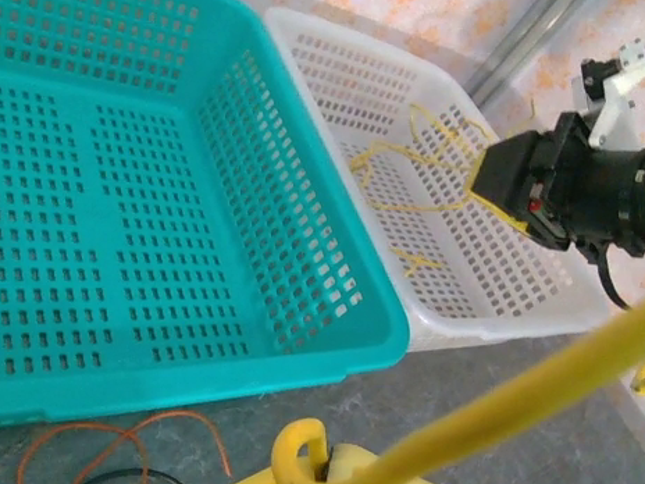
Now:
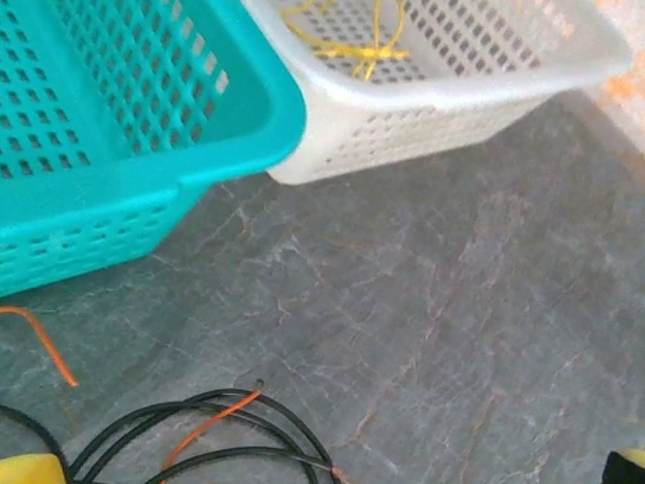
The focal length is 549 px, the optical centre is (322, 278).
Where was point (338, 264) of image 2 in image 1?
[386, 421]
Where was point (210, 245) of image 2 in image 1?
[305, 390]
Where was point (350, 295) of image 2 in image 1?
[392, 446]
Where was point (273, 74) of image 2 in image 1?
[393, 306]
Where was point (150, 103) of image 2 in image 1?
[294, 290]
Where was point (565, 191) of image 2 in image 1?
hidden
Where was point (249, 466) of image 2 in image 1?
out of view
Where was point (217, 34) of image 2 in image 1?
[361, 270]
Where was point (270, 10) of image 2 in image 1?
[392, 260]
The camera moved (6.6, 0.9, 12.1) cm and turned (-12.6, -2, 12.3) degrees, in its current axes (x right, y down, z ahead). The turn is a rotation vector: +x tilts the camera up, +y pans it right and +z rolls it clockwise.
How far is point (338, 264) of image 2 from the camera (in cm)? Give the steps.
In image 1: (386, 421)
Lens distortion: small
Without the rotation = (386, 421) rotated by (12.6, 2, -12.3) degrees = (419, 280)
Parallax in x = 419 - 338 = 81 px
Pixels from centre = 419 - 322 = 97 px
Depth = (focal length * move right - pixels from centre * move ahead) / parallax = (549 * 6.6 - 97 * 12.1) / 81 = (3623.4 - 1173.7) / 81 = 2449.7 / 81 = 30.2 cm
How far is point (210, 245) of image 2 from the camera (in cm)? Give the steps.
In image 1: (305, 390)
Lens distortion: small
Without the rotation = (305, 390) rotated by (12.6, 2, -12.3) degrees = (335, 268)
Parallax in x = 335 - 210 = 125 px
Pixels from centre = 335 - 322 = 13 px
Depth = (focal length * move right - pixels from centre * move ahead) / parallax = (549 * 6.6 - 13 * 12.1) / 125 = (3623.4 - 157.3) / 125 = 3466.1 / 125 = 27.7 cm
